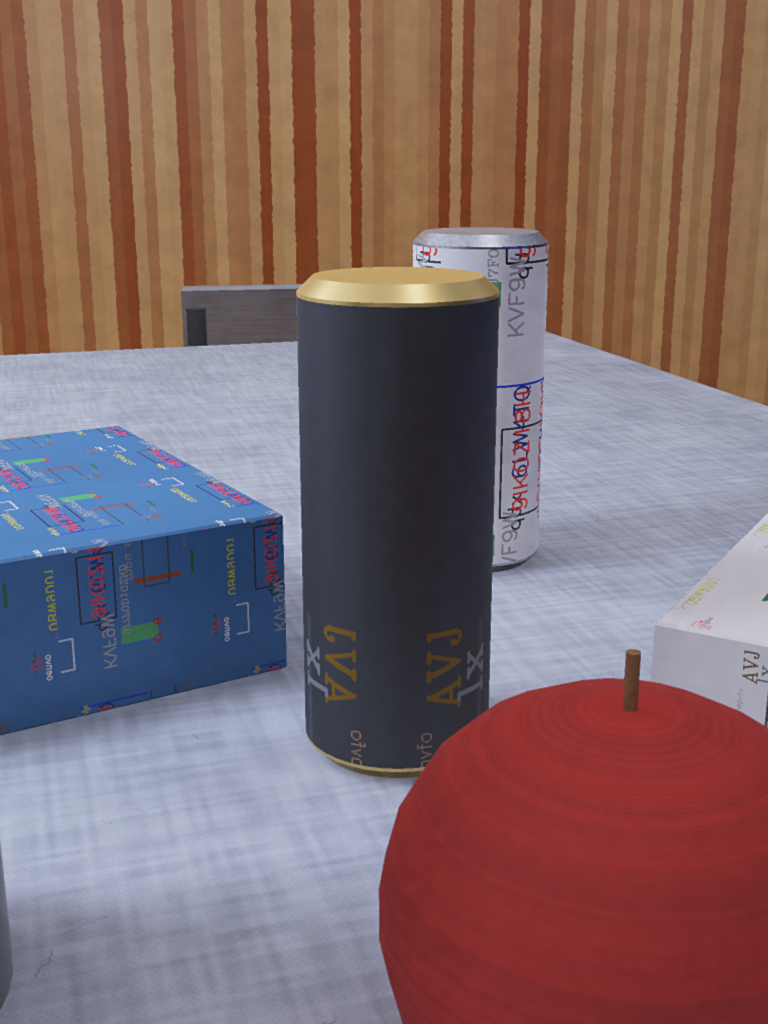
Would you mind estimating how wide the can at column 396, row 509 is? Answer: 0.05 metres.
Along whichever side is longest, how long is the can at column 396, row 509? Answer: 0.14 metres.
